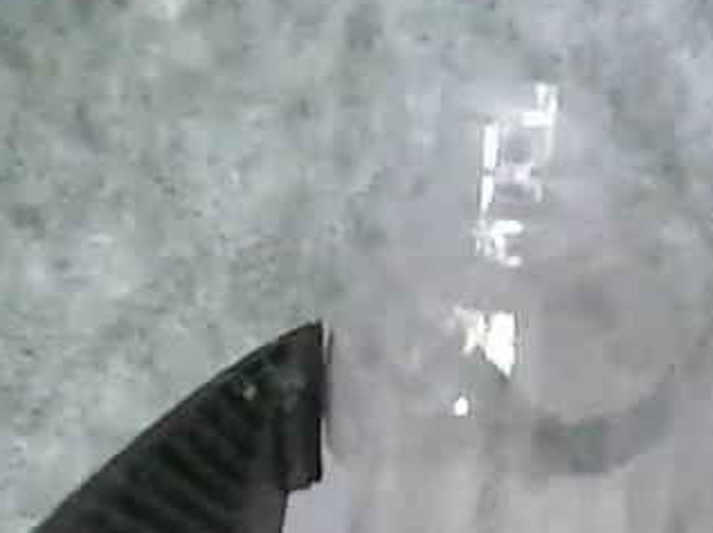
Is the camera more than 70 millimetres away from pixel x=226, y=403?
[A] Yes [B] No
[A] Yes
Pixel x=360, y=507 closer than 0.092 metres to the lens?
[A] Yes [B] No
[B] No
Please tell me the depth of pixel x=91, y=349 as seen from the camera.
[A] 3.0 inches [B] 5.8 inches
[B] 5.8 inches
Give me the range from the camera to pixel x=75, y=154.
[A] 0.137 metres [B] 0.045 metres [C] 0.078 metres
[A] 0.137 metres
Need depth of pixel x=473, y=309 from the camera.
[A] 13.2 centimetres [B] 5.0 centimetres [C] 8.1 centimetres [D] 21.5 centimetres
[A] 13.2 centimetres
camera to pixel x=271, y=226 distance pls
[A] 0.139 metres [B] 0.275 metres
[A] 0.139 metres
